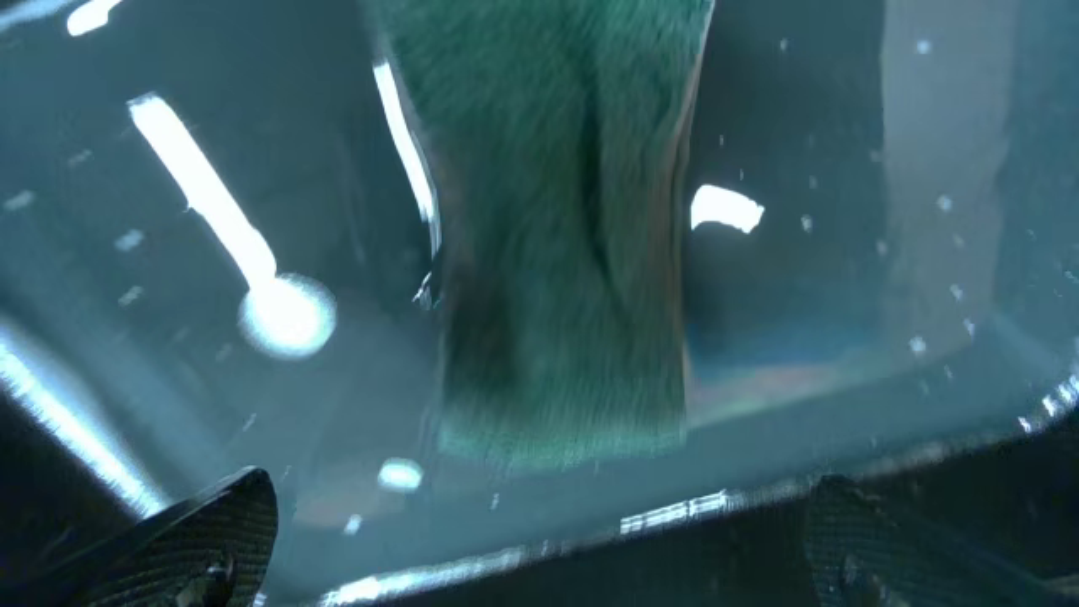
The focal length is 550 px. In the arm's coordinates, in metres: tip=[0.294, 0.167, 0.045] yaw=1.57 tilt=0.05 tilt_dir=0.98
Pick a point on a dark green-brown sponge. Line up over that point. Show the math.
Dark green-brown sponge: at (548, 83)
Going straight down, the gripper lands at: (529, 355)
Offset right in the picture ≈ 0.003 m
Offset up in the picture ≈ 0.064 m
Picture right, in the arm's axes = (cos(yaw), sin(yaw)) = (cos(1.57), sin(1.57)) = (0.001, 1.000)
Picture up, in the arm's axes = (-sin(yaw), cos(yaw)) = (-1.000, 0.001)
Move = offset right · picture right + offset up · picture up = 0.003 · (0.001, 1.000) + 0.064 · (-1.000, 0.001) = (-0.064, 0.003) m
New position = tip + move = (0.294, 0.167) + (-0.064, 0.003) = (0.230, 0.170) m
Distance to move = √((-0.064)² + 0.003²) = 0.064 m
Lined up before moving (within 0.02 m)? 0.064 ≥ 0.02, so no
